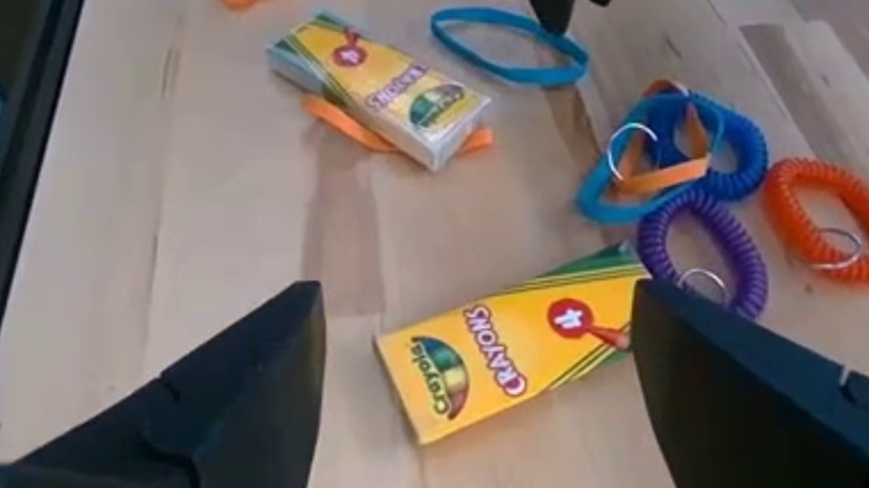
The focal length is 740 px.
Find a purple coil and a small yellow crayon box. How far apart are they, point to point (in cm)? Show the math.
Purple coil: pixel (731, 236), depth ≈ 27.2 cm
Small yellow crayon box: pixel (486, 354), depth ≈ 23.5 cm
Difference across the image ≈ 10.0 cm
Depth difference = 27.2 - 23.5 = 3.7 cm
Distance = √(difference across the image² + depth difference²) = √(10.0² + 3.7²) = 10.7 cm
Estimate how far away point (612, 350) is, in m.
0.238
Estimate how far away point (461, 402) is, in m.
0.226
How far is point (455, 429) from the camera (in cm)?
22.2
